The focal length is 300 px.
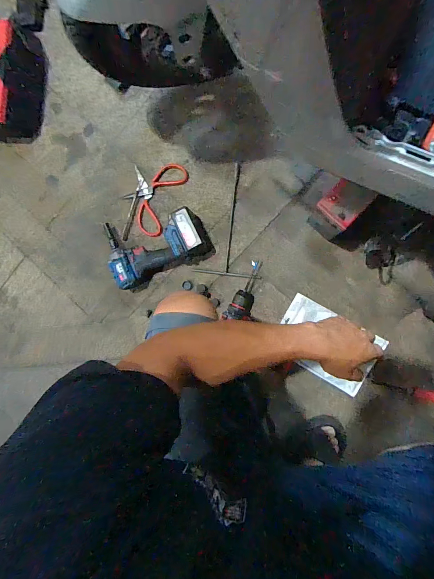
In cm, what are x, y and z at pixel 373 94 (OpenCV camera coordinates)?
(20.7, -25.8, 39.3)

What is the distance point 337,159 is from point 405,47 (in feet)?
0.99

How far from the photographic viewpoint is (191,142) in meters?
0.77

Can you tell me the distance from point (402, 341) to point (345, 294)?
17.2 centimetres

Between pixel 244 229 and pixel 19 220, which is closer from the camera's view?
pixel 244 229

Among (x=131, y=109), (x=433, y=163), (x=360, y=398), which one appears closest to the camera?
(x=433, y=163)

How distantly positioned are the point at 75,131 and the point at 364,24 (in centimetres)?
72.8

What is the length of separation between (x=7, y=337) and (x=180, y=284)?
55.7 centimetres

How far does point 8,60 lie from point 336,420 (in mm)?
1239

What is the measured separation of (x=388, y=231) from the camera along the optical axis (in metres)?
0.68

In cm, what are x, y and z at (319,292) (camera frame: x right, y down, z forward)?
(25.3, 0.7, 73.4)

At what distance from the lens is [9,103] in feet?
2.59

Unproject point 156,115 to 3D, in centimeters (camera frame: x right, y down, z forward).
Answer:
(-16.0, -46.4, 79.2)

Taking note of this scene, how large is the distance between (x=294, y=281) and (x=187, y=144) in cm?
44.9

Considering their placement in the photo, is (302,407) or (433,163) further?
(302,407)

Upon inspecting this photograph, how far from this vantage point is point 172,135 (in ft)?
2.56

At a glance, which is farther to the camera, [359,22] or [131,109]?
[131,109]

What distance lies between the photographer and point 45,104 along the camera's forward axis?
83.5cm

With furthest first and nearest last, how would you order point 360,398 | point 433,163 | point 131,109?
point 131,109, point 360,398, point 433,163

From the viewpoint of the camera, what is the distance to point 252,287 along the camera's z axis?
29.64 inches

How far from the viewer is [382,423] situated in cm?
70.6

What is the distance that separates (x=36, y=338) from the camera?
85.6 cm

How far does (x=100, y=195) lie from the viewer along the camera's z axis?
0.81m
